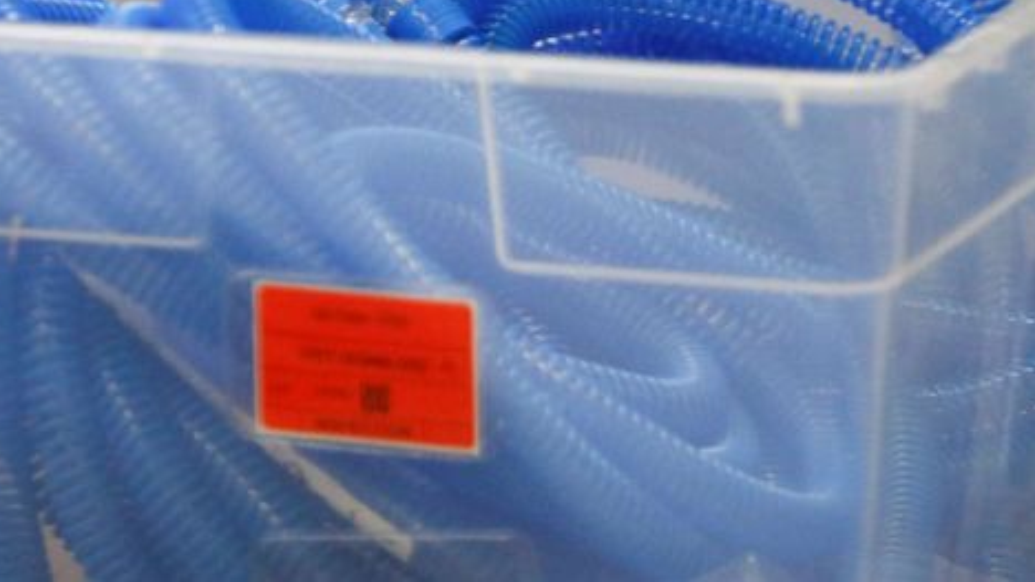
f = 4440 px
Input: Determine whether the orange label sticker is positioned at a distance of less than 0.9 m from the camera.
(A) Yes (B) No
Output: (B) No
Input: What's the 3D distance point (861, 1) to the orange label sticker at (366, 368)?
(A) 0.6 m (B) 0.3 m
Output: (B) 0.3 m
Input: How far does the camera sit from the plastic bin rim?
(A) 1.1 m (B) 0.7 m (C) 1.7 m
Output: (C) 1.7 m
